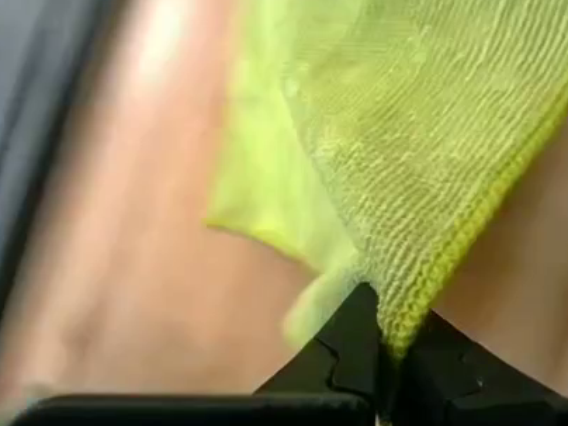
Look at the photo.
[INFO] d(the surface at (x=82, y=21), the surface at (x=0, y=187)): 6.3 inches
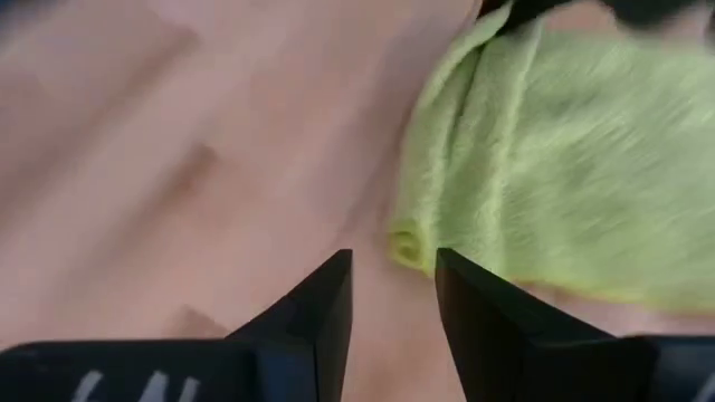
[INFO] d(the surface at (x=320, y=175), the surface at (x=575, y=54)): 6.5 inches
